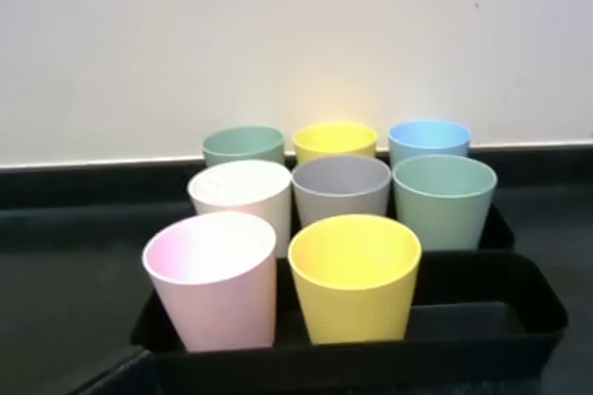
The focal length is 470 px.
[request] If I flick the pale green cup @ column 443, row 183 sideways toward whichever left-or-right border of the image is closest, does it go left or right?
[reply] right
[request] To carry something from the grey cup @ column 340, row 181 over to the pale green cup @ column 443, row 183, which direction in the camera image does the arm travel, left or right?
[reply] right
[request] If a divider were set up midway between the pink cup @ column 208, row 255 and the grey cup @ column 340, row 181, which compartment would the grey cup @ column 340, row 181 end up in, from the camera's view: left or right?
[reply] right
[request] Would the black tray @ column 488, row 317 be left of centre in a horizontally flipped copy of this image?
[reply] yes
